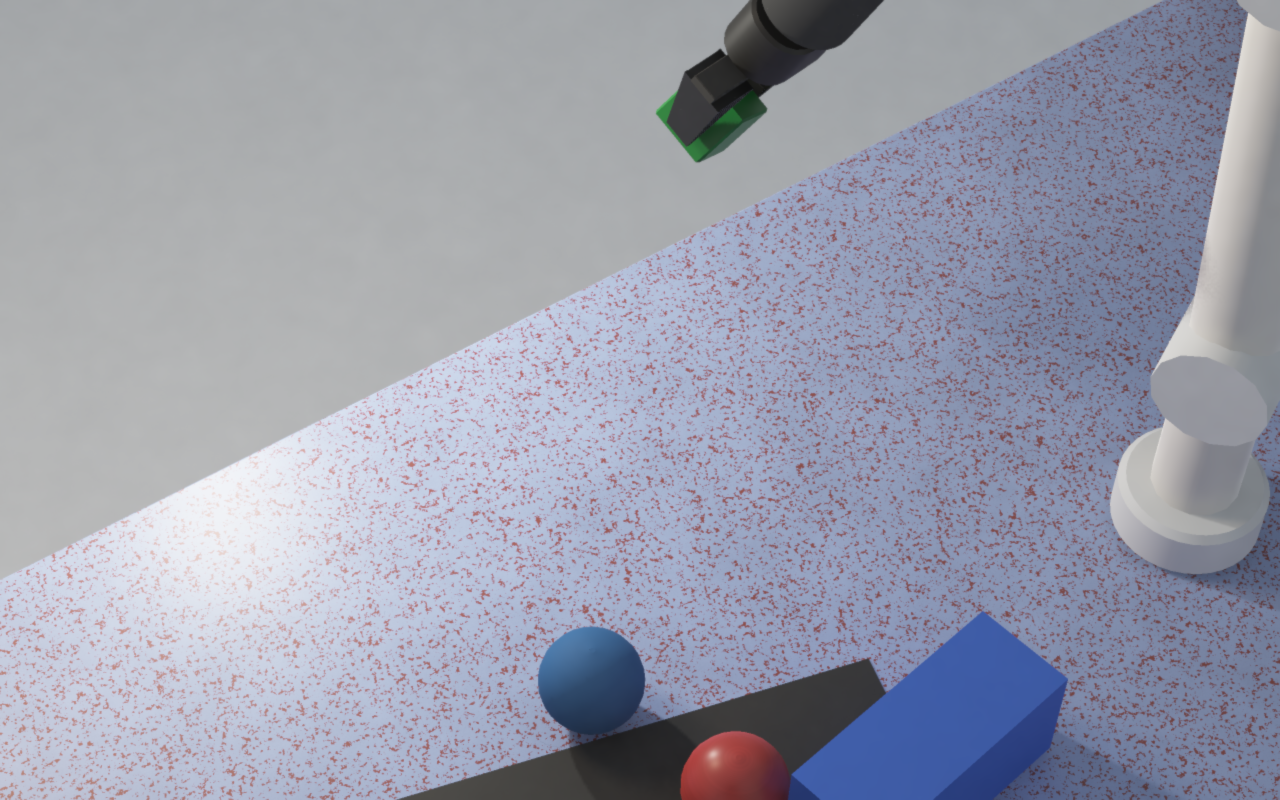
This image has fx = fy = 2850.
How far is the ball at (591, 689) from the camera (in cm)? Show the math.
Physical span ≈ 5.6 cm
Edges: (591, 627), (591, 734)
Apparent span = 734 − 627 = 107 px
Depth = focal length × physical span ÷ apparent span = 2850 × 5.6 ÷ 107 = 149.2 cm
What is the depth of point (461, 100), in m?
2.669
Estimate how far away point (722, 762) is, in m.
1.441
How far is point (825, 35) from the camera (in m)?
1.453
